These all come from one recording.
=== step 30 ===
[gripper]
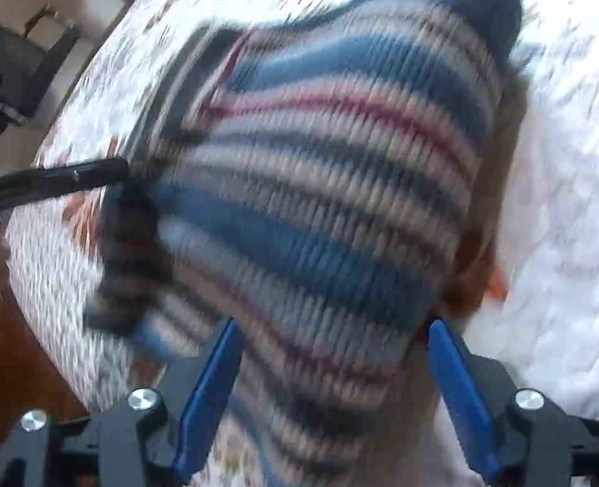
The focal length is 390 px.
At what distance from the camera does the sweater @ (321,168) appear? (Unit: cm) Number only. 15.8
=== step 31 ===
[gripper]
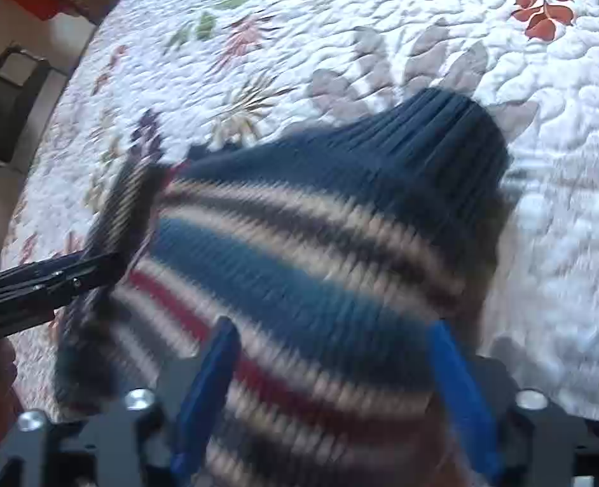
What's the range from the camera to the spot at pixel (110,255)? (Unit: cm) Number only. 23.0
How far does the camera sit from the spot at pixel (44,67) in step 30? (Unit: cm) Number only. 141.1
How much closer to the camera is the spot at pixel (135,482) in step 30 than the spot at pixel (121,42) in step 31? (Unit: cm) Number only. 48.3
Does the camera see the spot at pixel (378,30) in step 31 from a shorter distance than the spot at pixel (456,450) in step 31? No
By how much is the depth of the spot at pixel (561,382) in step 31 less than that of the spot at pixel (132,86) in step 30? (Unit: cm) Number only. 35.4
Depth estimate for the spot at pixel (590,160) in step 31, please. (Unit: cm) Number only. 14.5
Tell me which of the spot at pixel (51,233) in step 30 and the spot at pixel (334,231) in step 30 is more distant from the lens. spot at pixel (51,233) in step 30
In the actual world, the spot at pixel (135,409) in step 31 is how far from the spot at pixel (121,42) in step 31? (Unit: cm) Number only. 64.9
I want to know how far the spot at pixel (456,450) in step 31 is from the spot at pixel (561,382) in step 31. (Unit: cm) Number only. 5.8
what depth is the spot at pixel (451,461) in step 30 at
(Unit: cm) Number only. 16.4
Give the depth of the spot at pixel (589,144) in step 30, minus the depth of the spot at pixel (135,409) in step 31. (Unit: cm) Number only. 9.0
